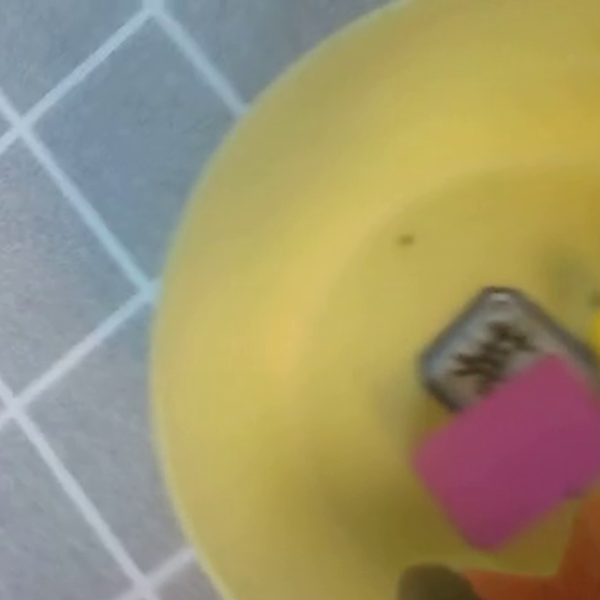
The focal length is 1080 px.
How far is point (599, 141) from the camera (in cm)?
20.5
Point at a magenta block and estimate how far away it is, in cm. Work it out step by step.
Pixel: (543, 437)
Opposite edges: (486, 399), (559, 504)
Apparent size = √((559 − 486)² + (504 − 399)²) = 128 px
Real size ≈ 2.3 cm
Distance = focal length × real size ÷ apparent size = 1080 × 2.3 ÷ 128 = 19.4 cm
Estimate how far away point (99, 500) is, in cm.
23.4
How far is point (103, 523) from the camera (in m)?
0.233
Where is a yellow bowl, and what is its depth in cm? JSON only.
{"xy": [464, 146], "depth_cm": 20.8}
